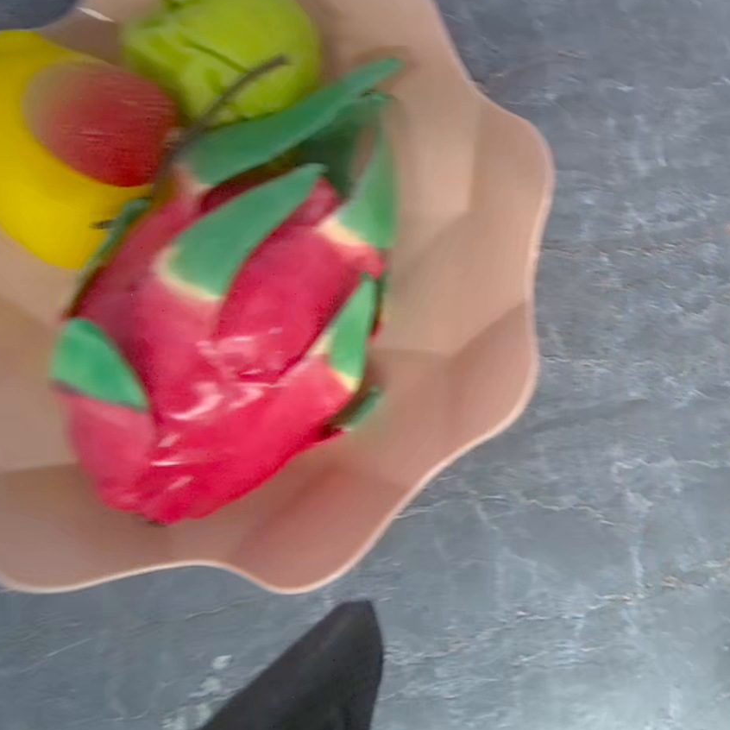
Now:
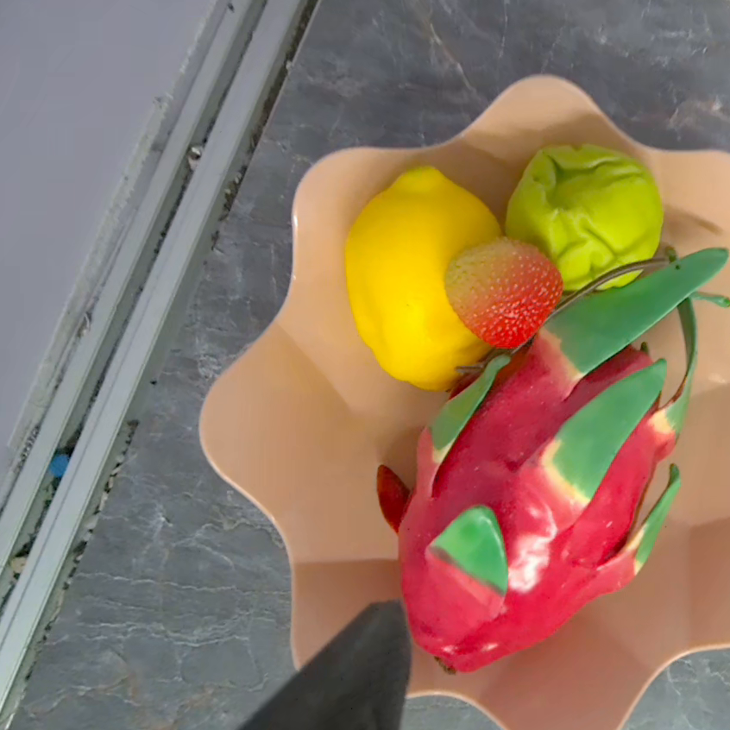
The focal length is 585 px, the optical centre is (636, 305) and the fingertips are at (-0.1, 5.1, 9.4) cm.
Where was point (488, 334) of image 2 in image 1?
[85, 165]
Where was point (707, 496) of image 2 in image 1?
[462, 321]
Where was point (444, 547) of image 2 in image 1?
[59, 377]
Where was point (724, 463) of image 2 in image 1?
[471, 285]
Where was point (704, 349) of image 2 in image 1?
[425, 176]
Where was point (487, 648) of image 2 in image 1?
[176, 485]
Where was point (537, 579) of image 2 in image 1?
[196, 397]
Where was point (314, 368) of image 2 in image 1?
out of view
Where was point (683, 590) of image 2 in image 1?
[441, 410]
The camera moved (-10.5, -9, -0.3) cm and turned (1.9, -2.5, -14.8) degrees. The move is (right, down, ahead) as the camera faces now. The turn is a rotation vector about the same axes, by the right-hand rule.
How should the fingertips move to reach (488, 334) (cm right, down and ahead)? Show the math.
Match in image 1: (85, 165)
Lens distortion: small
Corrected for the turn = (85, 165) rotated by (-1.9, 2.5, 14.8) degrees = (185, 64)
Parallax in x = 185 - 488 = -303 px
Pixels from centre = 185 - 636 = -451 px
Depth = (focal length · move right - pixels from centre · move ahead) / parallax = (585 · (-10.5) - (-451) · (-0.3)) / (-303) = (-6142.5 - 135.3) / (-303) = -6277.8 / (-303) = 20.7 cm
Right of the camera = (x - centre x) · depth / focal length = (488 - 636) · 20.7 / 585 = -5.2 cm
Down from the camera = (y - centre y) · depth / focal length = (334 - 305) · 20.7 / 585 = 1.0 cm
Offset = (right, down, depth) - fingertips = (-5.2, 1.0, 20.7) - (-0.1, 5.1, 9.4) = (-5.1, -4.1, 11.3) cm
Between the fingers? no
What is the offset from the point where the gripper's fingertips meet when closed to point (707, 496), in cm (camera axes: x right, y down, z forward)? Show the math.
Match in image 1: (462, 321)
Lens distortion: small
Corrected for the turn = (462, 321) rotated by (-1.9, 2.5, 14.8) degrees = (488, 299)
Parallax in x = 488 - 707 = -219 px
Pixels from centre = 488 - 636 = -148 px
Depth = (focal length · move right - pixels from centre · move ahead) / parallax = (585 · (-10.5) - (-148) · (-0.3)) / (-219) = (-6142.5 - 44.4) / (-219) = -6186.9 / (-219) = 28.3 cm
Right of the camera ≈ 3.4 cm
Down from the camera ≈ 8.6 cm
Offset = (right, down, depth) - fingertips = (3.4, 8.6, 28.3) - (-0.1, 5.1, 9.4) = (3.5, 3.5, 18.9) cm
Between the fingers? no
